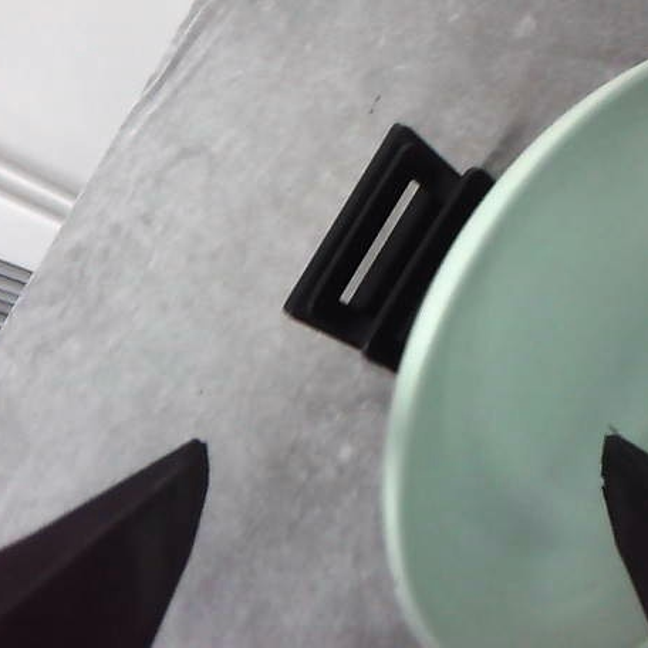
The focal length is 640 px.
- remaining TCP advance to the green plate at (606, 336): 0.08 m
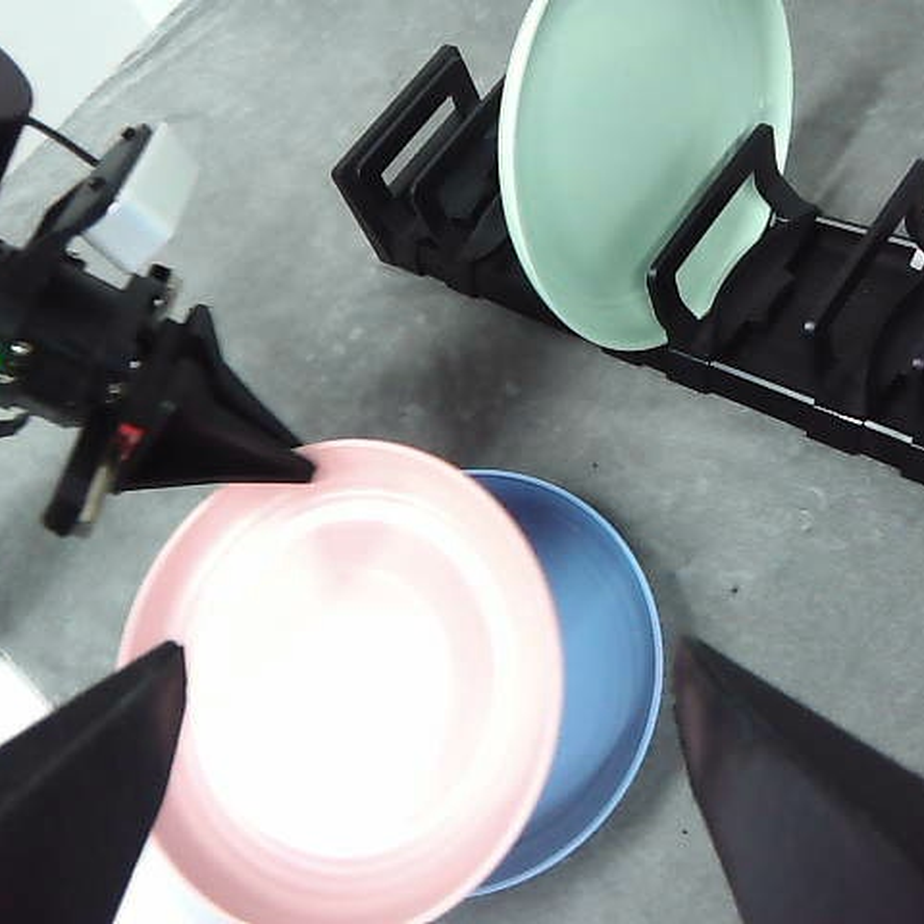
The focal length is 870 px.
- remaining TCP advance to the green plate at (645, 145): 0.36 m
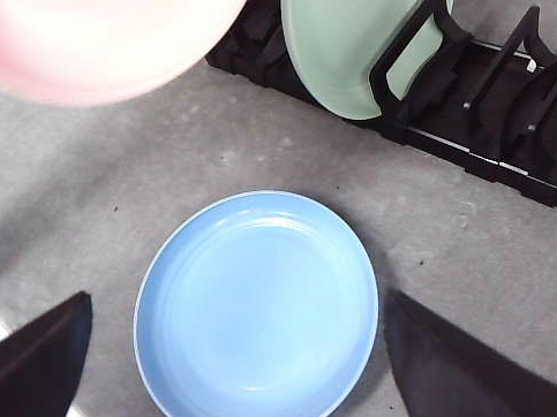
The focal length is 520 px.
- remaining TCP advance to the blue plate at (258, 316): 0.24 m
